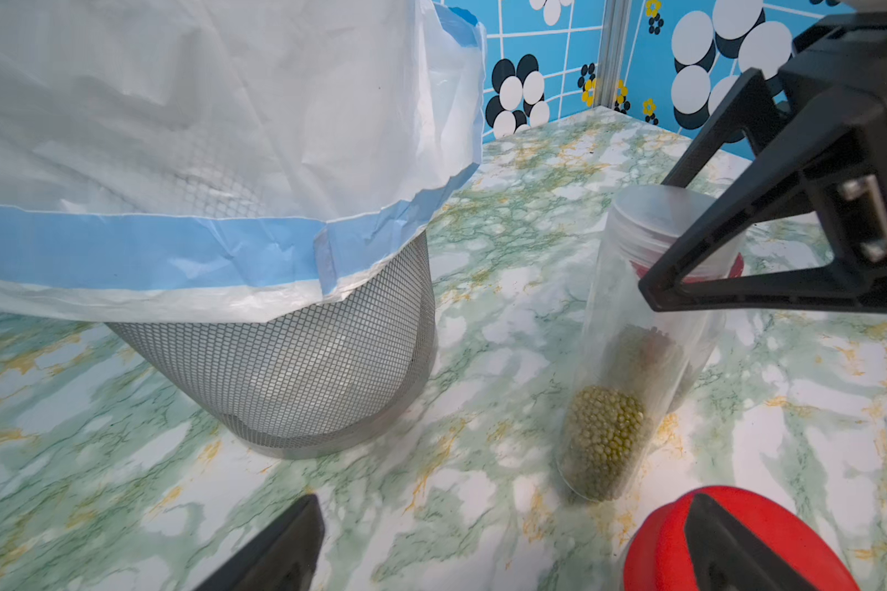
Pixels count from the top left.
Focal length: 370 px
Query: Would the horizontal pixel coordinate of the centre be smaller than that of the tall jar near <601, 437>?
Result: yes
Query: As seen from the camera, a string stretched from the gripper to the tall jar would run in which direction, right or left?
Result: right
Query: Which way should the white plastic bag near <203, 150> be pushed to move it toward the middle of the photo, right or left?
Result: right
